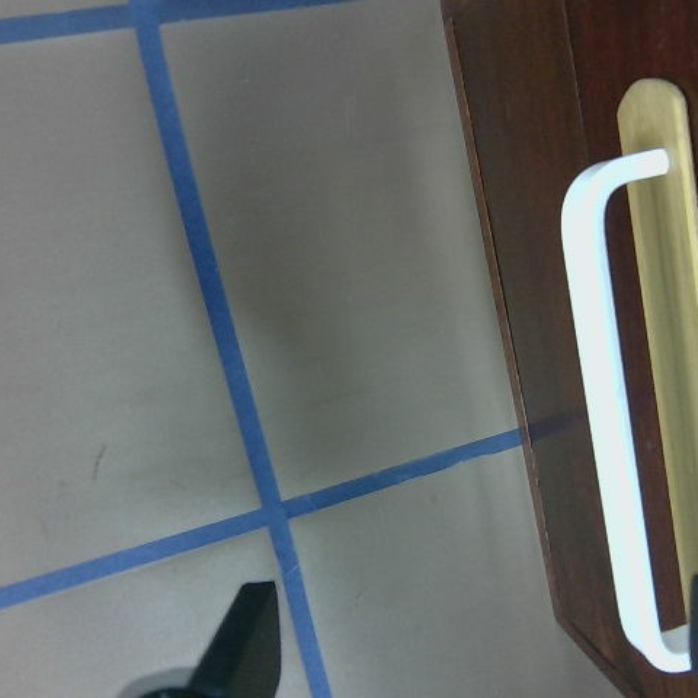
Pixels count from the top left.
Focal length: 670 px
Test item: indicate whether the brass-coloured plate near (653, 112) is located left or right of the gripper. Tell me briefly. To reach the brass-coloured plate near (653, 112), the hand has to go right.
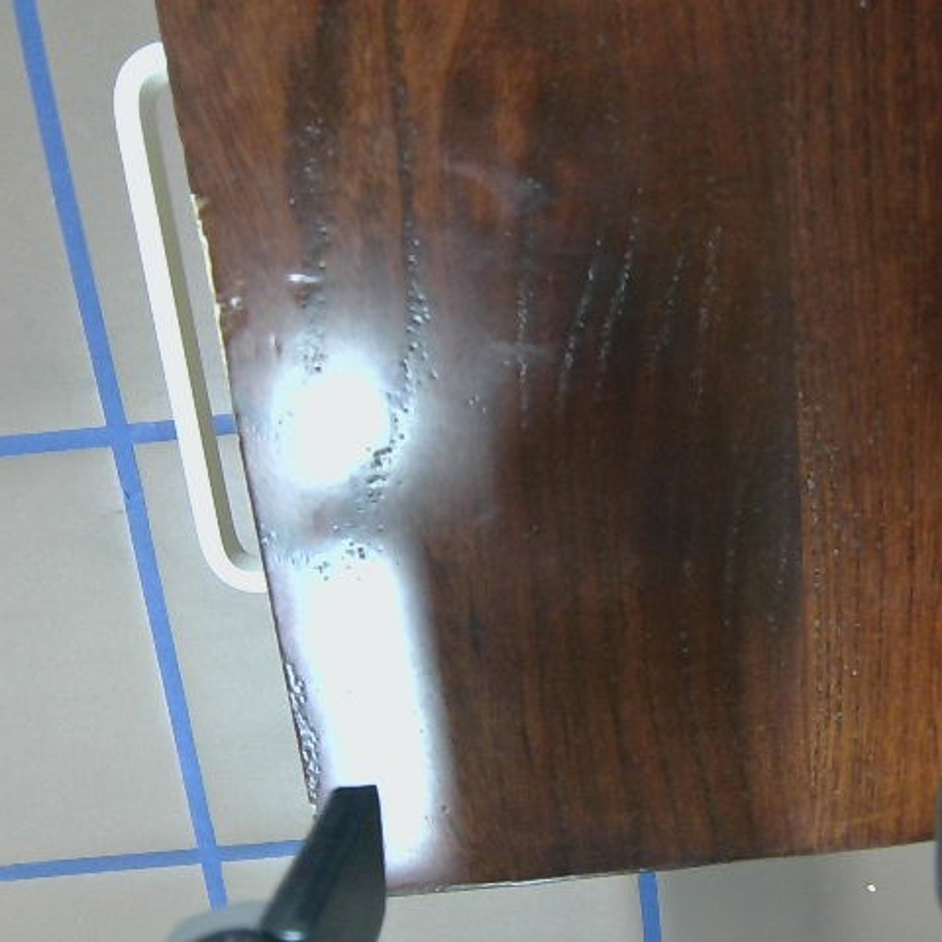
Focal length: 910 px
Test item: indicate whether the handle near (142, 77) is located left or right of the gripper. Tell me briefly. To reach the handle near (142, 77), the hand has to go left.
